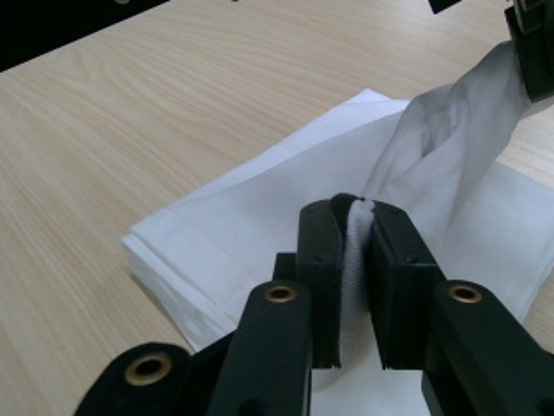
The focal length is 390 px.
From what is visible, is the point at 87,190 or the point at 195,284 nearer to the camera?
the point at 195,284

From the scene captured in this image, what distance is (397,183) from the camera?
112 millimetres

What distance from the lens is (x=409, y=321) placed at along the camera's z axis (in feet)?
0.242

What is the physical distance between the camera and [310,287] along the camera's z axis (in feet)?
0.245

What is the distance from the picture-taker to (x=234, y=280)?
18.0 centimetres

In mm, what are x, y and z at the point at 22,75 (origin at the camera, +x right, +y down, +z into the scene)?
(-223, -117, 359)

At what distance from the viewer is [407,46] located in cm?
31.4

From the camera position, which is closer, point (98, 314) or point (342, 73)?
point (98, 314)

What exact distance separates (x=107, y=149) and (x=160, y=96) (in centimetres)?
6.4

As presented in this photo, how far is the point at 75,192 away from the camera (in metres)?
0.250

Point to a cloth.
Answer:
(292, 225)

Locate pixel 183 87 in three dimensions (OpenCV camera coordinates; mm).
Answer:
(-74, -96, 313)

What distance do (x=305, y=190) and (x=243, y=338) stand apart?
14.4cm

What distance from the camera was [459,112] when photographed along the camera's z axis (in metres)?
0.132

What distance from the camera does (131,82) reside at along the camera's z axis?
329 mm

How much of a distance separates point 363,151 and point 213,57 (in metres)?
0.192

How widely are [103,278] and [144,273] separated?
28 millimetres

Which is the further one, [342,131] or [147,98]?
[147,98]
